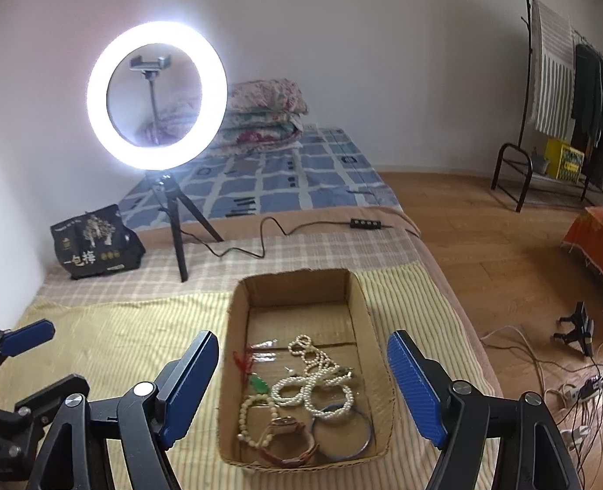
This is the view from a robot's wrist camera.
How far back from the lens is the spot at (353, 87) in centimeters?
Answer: That's 139.8 cm.
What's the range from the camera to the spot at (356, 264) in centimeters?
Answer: Roughly 49.3 cm from the viewpoint.
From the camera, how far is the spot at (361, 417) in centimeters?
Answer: 26.0 cm.
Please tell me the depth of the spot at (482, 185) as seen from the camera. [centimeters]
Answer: Looks like 157.5 cm.
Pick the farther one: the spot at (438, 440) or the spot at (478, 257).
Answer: Farther: the spot at (478, 257)
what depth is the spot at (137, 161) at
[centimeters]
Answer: Estimated at 39.8 cm.
